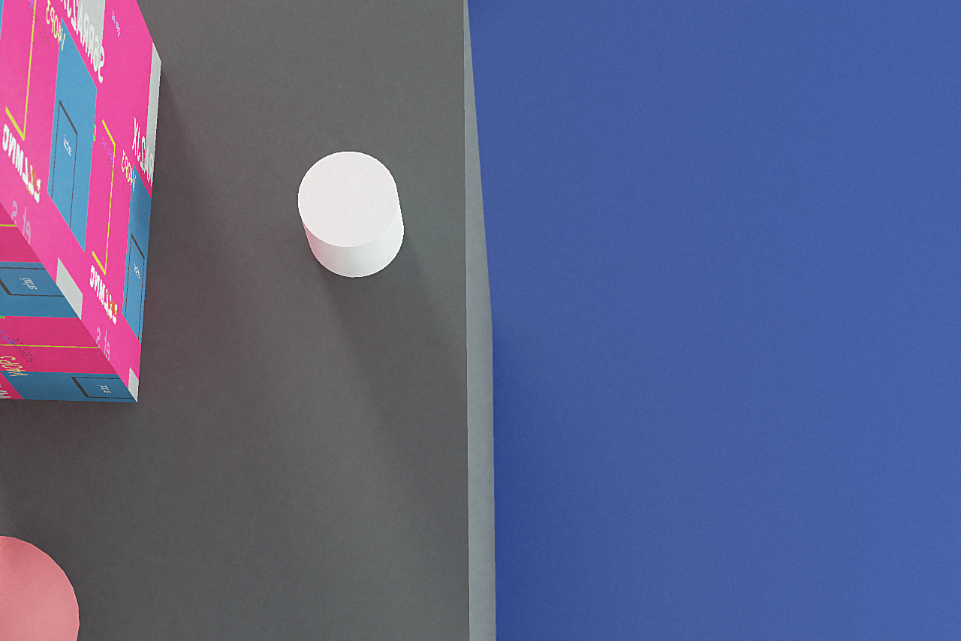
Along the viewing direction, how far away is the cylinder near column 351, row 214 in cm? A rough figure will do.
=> around 62 centimetres
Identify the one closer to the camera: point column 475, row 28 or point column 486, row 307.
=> point column 486, row 307
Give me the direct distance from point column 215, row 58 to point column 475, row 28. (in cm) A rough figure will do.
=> around 42 centimetres
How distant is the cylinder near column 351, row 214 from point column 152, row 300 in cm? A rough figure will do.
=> around 6 centimetres
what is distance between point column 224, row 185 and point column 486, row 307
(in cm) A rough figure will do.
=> around 29 centimetres
